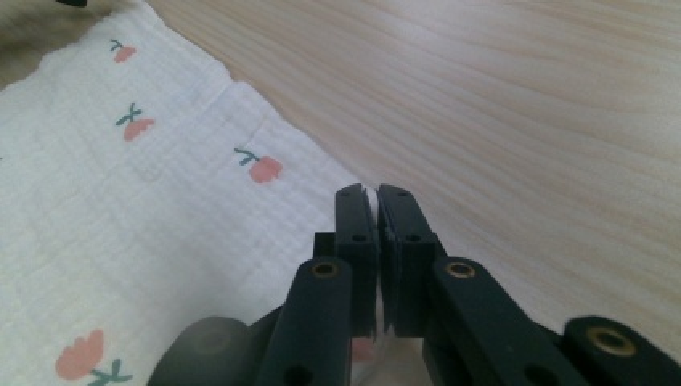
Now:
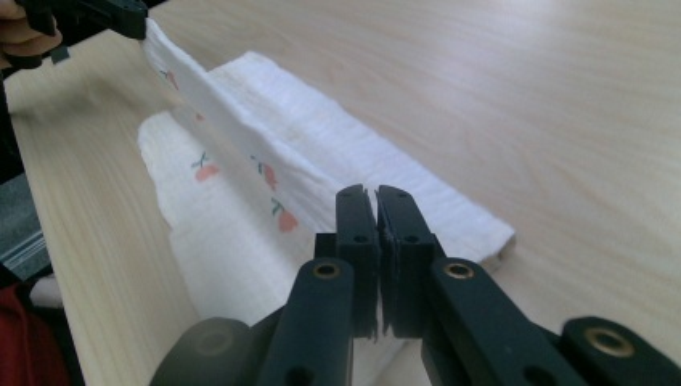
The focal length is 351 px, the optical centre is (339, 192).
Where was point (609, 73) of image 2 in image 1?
[555, 87]
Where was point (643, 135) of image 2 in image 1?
[602, 228]
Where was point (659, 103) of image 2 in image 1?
[632, 153]
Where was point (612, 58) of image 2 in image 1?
[562, 57]
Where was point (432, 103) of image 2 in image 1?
[271, 152]
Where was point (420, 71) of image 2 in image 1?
[267, 86]
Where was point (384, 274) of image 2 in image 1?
on the gripper
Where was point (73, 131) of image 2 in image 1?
out of view
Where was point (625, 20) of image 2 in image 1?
out of view
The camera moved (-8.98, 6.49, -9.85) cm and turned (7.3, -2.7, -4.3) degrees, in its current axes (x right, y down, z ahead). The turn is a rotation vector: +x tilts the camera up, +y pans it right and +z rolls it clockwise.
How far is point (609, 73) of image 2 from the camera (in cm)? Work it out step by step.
Match in image 1: (555, 87)
Lens distortion: small
Corrected for the turn = (555, 87) rotated by (-7.3, 2.7, 4.3) degrees = (578, 149)
Disparity in y = 149 - 73 = 76 px
Pixels from centre = 149 - 192 = -43 px
Depth = (focal length * move down - pixels from centre * move ahead) / disparity = (351 * 6.49 - (-43) * (-9.85)) / 76 = (2277.99 - 423.55) / 76 = 1854.44 / 76 = 24.4 cm
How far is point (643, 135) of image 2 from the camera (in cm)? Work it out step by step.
Match in image 1: (602, 228)
Lens distortion: small
Corrected for the turn = (602, 228) rotated by (-7.3, 2.7, 4.3) degrees = (631, 298)
Disparity in y = 298 - 135 = 163 px
Pixels from centre = 298 - 192 = 106 px
Depth = (focal length * move down - pixels from centre * move ahead) / disparity = (351 * 6.49 - 106 * (-9.85)) / 163 = (2277.99 - (-1044.1)) / 163 = 3322.09 / 163 = 20.4 cm
